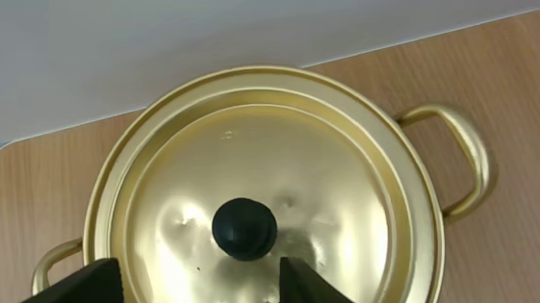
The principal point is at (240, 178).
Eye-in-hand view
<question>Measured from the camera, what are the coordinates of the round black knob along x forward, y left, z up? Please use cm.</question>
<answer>15.6, -0.1, -1.9</answer>
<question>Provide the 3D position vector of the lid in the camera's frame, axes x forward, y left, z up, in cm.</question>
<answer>19.0, -0.9, 0.7</answer>
